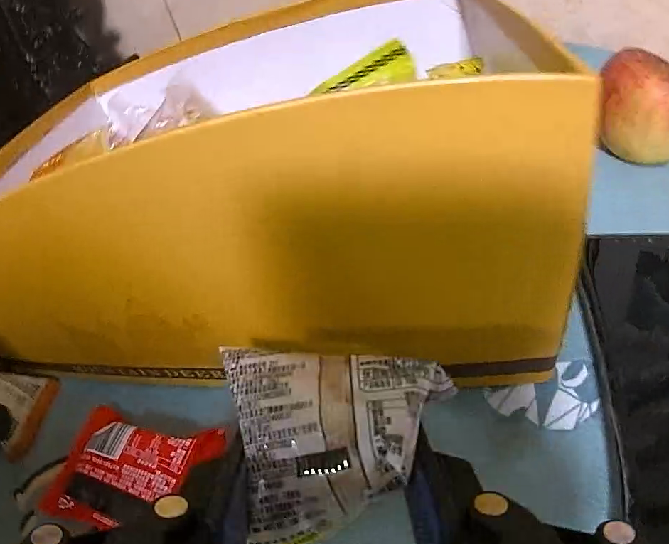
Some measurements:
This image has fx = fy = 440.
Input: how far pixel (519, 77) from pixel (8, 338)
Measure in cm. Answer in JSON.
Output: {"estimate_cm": 27.7}
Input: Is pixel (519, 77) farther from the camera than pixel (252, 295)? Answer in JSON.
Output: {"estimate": false}
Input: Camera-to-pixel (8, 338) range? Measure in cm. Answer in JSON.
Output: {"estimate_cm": 20.7}
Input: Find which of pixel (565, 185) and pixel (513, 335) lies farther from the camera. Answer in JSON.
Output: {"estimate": "pixel (513, 335)"}
